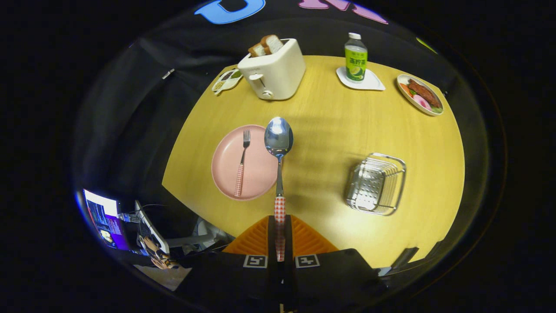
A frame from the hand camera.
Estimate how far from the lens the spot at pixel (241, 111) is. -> 43.5 cm
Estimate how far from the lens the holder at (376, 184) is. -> 25.3 cm
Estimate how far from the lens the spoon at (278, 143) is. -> 18.4 cm
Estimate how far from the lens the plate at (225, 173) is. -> 37.1 cm
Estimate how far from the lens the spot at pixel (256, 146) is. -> 36.6 cm
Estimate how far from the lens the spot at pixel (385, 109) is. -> 28.7 cm
